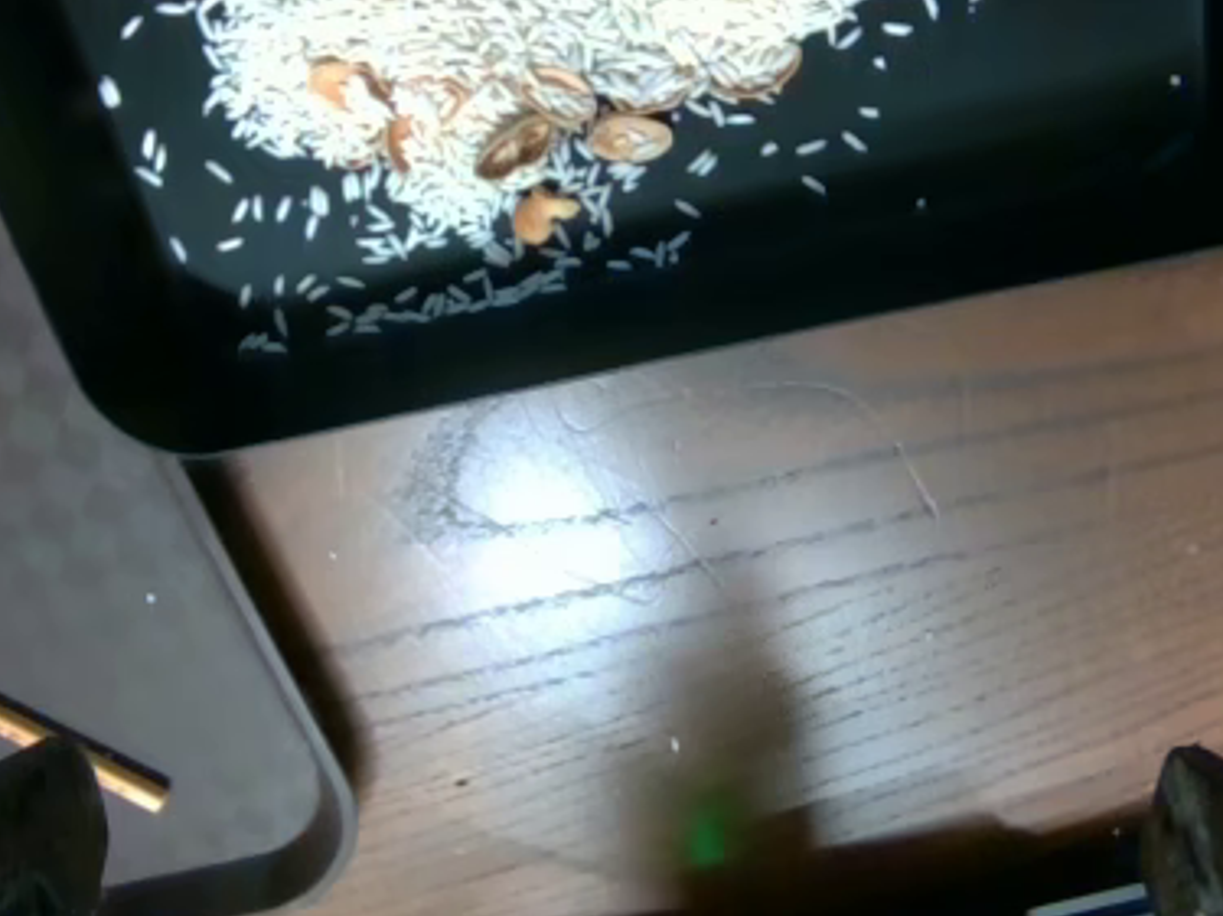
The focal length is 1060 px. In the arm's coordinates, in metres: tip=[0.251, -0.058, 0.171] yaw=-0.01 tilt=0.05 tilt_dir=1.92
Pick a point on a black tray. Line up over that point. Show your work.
Black tray: pixel (1123, 112)
Going straight down, the gripper lands at: (626, 346)
Offset right in the image ≈ 0.113 m
Offset up in the image ≈ 0.050 m
Image right, in the arm's axes = (cos(yaw), sin(yaw)) = (cos(-0.01), sin(-0.01)) = (1.000, -0.010)
Image up, in the arm's axes = (-sin(yaw), cos(yaw)) = (0.010, 1.000)
Move = offset right * image right + offset up * image up = 0.113 * (1.000, -0.010) + 0.050 * (0.010, 1.000) = (0.114, 0.049) m
New position = tip + move = (0.251, -0.058) + (0.114, 0.049) = (0.365, -0.009) m
Distance to move = sqrt(0.114^2 + 0.049^2) = 0.124 m
Lined up already (within 0.02 m)? 0.124 >= 0.02, so no
